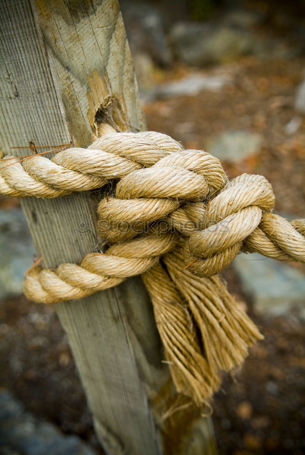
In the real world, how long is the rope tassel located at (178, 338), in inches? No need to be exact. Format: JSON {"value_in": 6}
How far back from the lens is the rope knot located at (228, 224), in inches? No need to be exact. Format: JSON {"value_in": 15}
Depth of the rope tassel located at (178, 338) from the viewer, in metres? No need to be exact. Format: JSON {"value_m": 0.47}
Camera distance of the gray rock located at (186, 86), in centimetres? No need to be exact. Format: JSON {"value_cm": 212}
